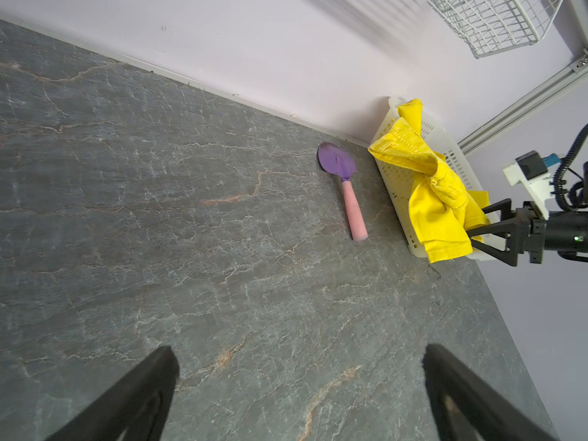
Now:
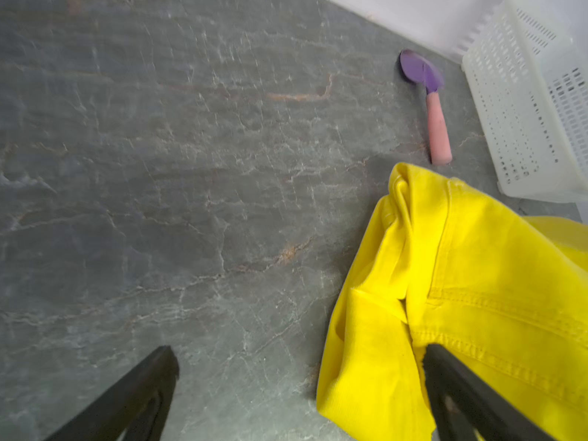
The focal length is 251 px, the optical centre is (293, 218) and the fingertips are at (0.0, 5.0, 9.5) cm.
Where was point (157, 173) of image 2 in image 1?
[82, 303]
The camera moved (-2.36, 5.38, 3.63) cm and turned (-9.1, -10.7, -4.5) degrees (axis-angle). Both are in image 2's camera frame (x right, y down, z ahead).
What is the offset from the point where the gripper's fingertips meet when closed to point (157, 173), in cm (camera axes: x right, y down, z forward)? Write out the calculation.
Same point in image 1: (82, 303)
Lens distortion: small, but non-square pixels can throw off triangulation
Depth by eye ≈ 21.3 cm
Right of the camera ≈ -11.6 cm
Down from the camera ≈ -3.6 cm
From the fingertips = (right, down, depth) − fingertips = (-11.6, -3.6, 21.3) − (0.0, 5.0, 9.5) = (-11.6, -8.6, 11.8) cm
Between the fingers? no
